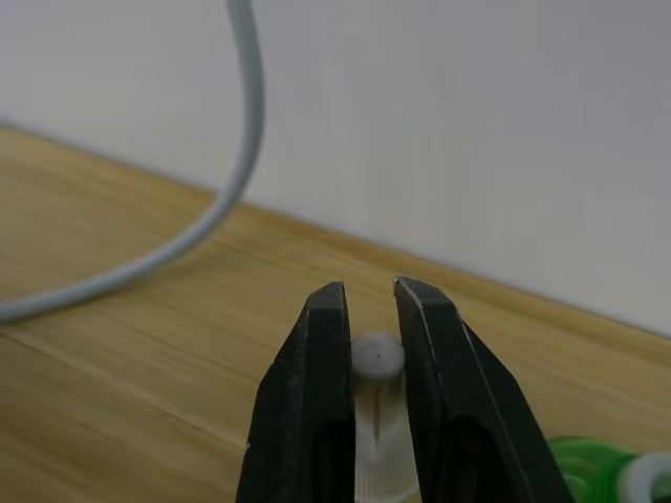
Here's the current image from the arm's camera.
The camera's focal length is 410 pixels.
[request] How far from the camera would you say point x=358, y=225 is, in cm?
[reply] 21.8 cm.
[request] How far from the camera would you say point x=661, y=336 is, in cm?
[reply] 18.2 cm.
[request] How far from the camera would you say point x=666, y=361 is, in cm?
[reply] 17.3 cm.
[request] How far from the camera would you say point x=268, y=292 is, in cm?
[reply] 17.9 cm.
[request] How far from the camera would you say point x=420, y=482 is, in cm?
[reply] 7.2 cm.
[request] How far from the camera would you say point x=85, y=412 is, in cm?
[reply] 13.5 cm.
